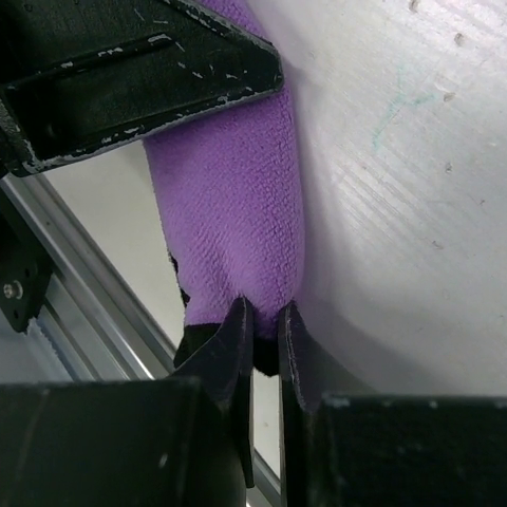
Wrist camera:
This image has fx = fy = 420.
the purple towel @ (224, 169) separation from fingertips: 2.0 inches.
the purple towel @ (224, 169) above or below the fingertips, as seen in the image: Above.
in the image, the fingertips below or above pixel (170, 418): Above.
